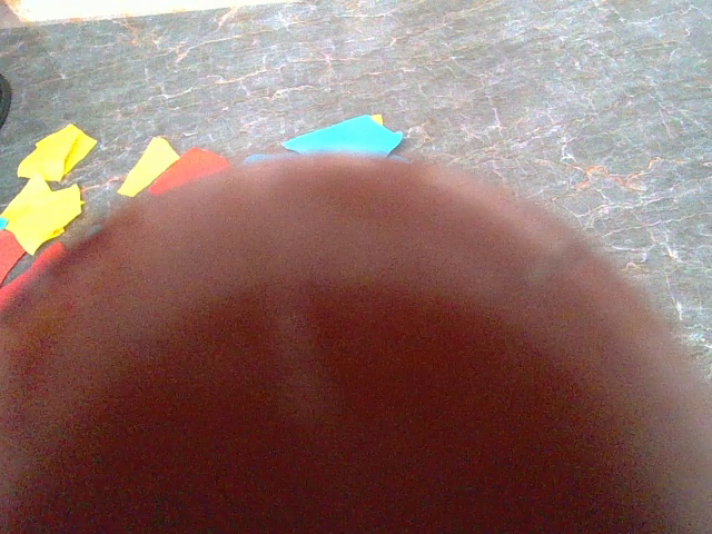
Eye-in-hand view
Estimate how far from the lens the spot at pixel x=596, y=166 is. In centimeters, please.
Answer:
32.8 cm.
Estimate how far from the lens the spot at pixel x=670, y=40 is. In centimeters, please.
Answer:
38.1 cm.
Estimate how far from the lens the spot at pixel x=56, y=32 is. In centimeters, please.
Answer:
52.4 cm.
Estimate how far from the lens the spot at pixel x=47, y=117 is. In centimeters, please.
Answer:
44.7 cm.
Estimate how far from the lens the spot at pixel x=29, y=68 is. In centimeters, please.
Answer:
49.4 cm.
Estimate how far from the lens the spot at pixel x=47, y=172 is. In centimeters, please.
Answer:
40.2 cm.
